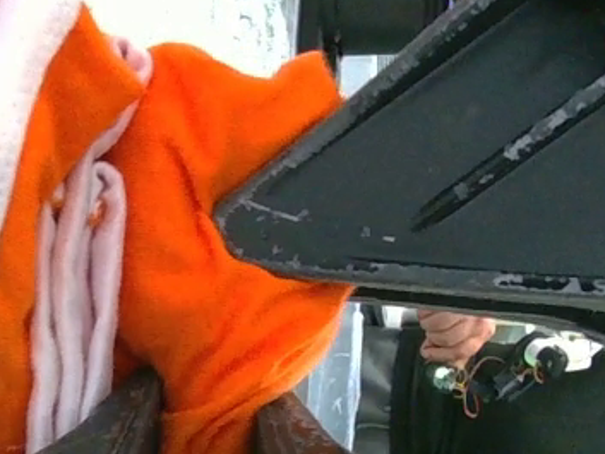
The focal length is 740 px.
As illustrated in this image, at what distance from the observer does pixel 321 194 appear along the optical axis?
0.13 metres

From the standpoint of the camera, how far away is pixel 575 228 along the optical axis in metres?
0.13

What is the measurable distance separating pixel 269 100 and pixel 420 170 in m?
0.03

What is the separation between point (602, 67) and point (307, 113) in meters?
0.05

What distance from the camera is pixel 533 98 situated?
0.13 m

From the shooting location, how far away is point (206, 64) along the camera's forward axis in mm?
135

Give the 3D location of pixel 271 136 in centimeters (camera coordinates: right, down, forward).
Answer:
(-0.6, -1.6, 13.4)

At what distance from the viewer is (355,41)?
458 millimetres

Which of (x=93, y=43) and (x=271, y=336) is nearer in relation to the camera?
(x=93, y=43)

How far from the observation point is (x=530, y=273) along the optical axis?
12.6cm

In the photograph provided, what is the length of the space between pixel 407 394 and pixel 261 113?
3.135 ft

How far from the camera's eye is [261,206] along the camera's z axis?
0.13 metres

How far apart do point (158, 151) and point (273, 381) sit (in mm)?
45

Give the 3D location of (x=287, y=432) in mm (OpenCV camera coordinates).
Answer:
(-2, 30, 106)

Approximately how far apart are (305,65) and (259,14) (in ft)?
0.67

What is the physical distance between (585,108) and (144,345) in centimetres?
8.3

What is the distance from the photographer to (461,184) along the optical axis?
12.8 cm

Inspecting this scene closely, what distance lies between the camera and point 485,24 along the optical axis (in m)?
0.13

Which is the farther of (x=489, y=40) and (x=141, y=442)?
(x=489, y=40)

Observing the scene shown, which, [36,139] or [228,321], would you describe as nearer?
[36,139]

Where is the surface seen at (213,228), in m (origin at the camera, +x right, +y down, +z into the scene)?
(-0.016, 0.000, 0.131)
